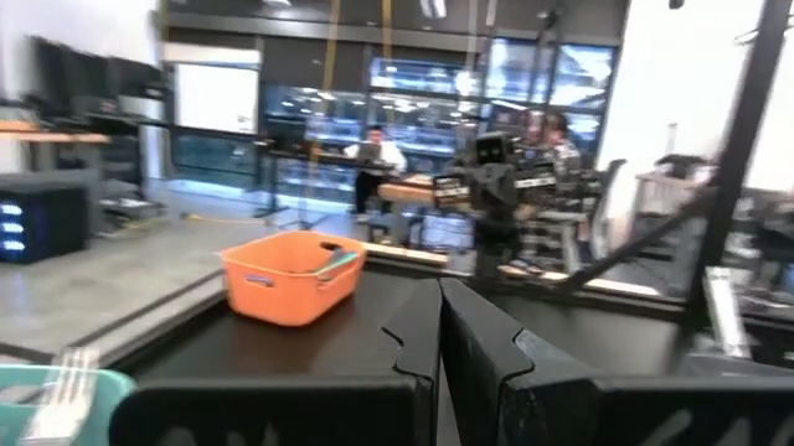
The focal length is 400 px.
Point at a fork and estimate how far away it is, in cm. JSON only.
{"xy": [56, 423], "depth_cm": 24.6}
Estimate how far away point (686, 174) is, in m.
3.455
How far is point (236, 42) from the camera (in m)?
4.430
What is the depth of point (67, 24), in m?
3.619
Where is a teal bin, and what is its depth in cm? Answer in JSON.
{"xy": [37, 373], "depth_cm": 26.4}
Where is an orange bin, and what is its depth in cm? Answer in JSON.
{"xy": [290, 290], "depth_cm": 49.8}
